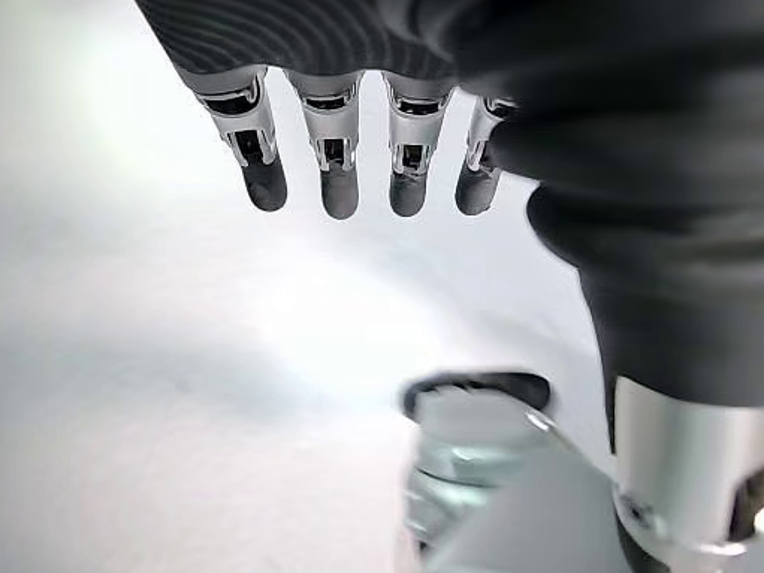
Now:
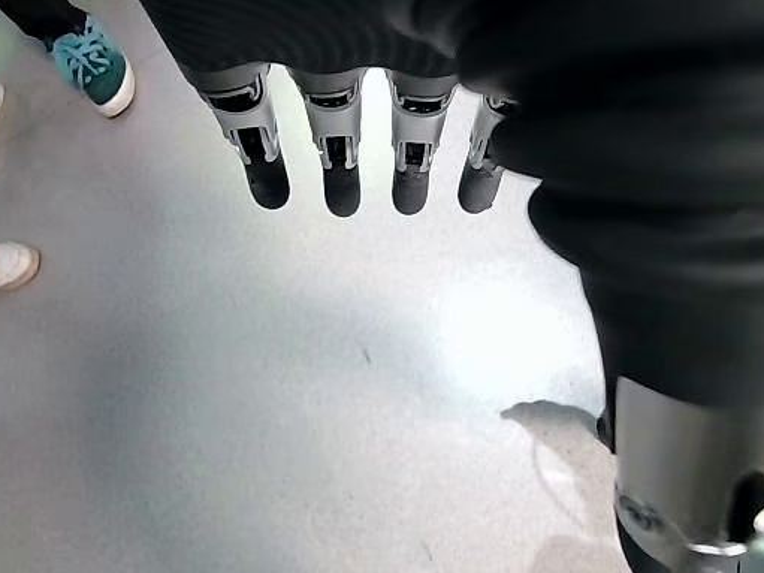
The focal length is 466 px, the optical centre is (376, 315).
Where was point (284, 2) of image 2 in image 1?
on the gripper
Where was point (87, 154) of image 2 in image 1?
out of view
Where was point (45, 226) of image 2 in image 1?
out of view
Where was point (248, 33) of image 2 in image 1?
on the gripper
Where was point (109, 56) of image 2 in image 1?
out of view
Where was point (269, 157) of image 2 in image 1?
on the gripper
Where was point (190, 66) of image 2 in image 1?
on the gripper
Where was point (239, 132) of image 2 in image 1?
on the gripper
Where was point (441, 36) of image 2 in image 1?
on the gripper
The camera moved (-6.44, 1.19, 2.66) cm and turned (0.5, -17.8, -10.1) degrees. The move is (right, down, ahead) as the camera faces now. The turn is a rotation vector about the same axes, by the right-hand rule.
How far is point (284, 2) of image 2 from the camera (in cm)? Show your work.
In image 1: it moves with the camera, so can't triangulate
Depth by eye ≈ 6.5 cm
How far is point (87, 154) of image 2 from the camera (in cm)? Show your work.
In image 1: out of view, so can't triangulate
Depth by eye ≈ 101.9 cm
